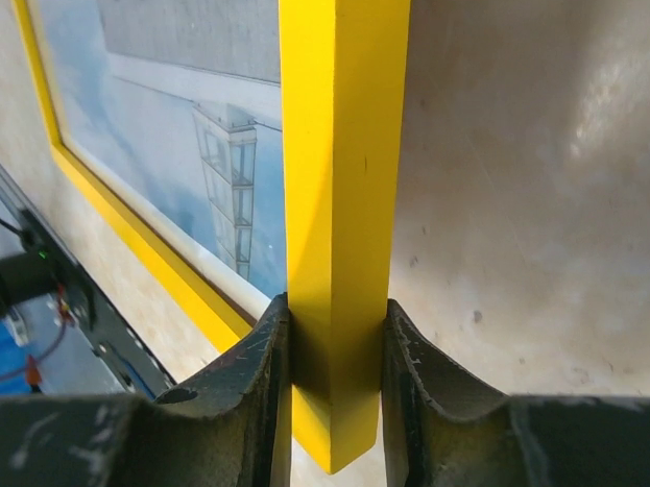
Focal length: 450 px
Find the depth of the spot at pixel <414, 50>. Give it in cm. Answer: The camera is 17.5 centimetres from the spot at pixel <414, 50>.
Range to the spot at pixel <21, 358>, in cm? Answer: About 90.9 centimetres.
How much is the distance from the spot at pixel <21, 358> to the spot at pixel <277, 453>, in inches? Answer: Around 40.5 inches.
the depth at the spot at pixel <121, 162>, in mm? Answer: It's roughly 366 millimetres from the lens.
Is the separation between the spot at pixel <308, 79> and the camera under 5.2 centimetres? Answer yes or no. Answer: No
